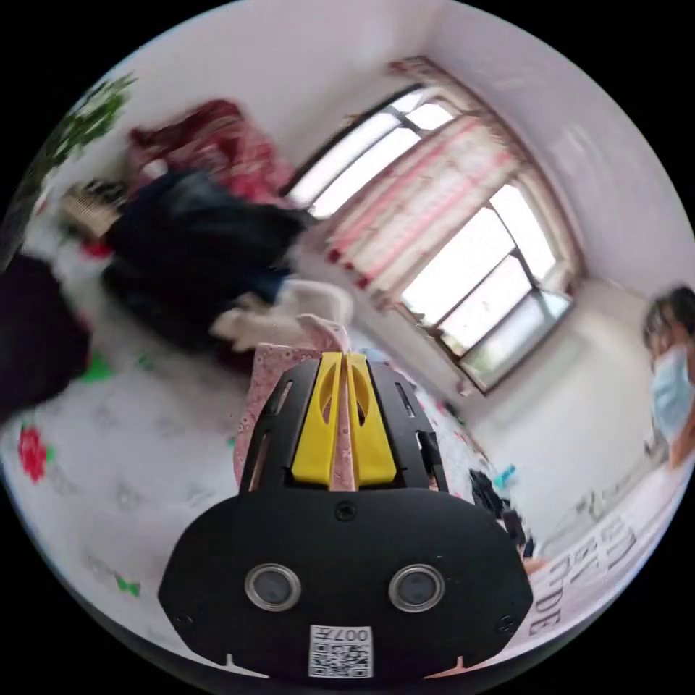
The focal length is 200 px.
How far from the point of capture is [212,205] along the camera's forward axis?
254mm
